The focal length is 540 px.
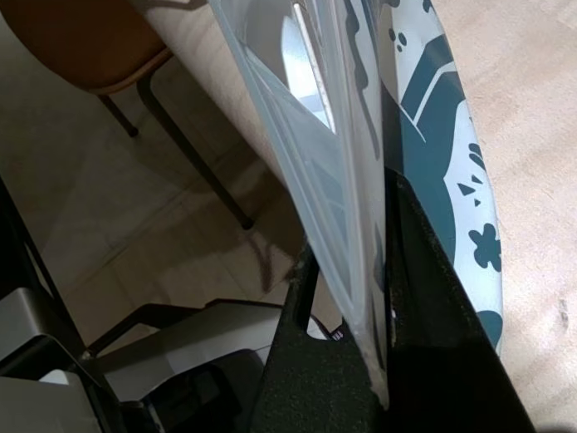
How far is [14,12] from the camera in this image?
0.88m

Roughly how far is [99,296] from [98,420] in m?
0.81

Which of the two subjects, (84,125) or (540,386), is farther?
(84,125)

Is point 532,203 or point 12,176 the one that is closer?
point 532,203

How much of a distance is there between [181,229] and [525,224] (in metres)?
1.07

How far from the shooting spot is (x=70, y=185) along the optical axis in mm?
1375

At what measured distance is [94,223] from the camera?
130.0 centimetres

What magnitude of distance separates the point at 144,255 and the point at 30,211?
15.26 inches

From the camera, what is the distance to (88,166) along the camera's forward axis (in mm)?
1378

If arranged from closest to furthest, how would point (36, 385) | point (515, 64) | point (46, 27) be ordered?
point (515, 64) < point (36, 385) < point (46, 27)

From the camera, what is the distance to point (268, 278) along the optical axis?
1.10m

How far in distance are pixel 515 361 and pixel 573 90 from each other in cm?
10.9

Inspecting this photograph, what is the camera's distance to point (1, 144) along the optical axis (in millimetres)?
1525

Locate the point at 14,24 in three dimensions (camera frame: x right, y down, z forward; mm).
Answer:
(-440, -310, 868)

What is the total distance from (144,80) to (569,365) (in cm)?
71.4

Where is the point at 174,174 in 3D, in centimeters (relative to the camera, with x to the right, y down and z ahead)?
(-26.7, -10.2, 127.8)

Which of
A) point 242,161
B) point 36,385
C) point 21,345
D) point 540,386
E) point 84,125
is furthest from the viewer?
point 84,125

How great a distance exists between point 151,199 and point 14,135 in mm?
539

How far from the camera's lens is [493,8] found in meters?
0.23

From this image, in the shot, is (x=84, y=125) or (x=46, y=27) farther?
(x=84, y=125)

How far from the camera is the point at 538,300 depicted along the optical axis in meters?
0.18

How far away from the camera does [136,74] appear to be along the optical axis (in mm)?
737

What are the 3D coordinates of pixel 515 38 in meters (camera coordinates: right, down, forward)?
(0.098, -0.077, 0.221)
